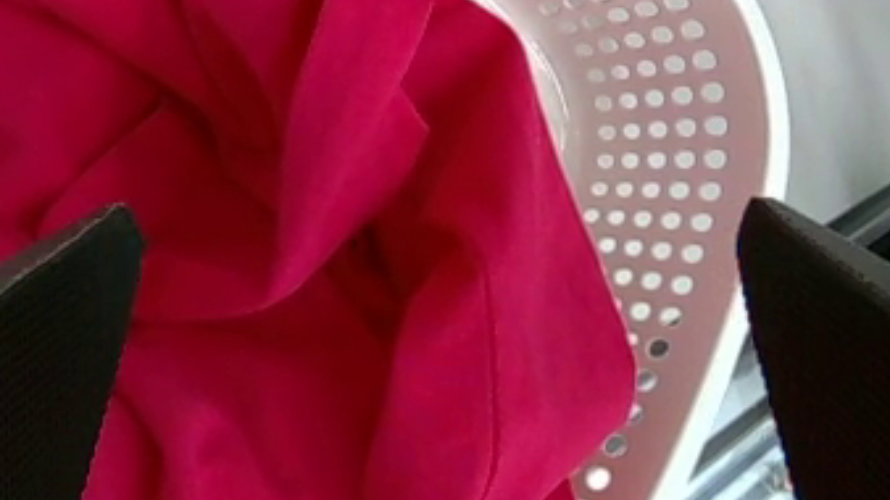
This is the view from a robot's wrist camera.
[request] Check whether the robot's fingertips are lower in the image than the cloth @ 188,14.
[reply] Yes.
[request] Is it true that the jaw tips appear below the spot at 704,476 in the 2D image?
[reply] No.
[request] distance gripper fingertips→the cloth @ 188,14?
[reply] 128 mm.
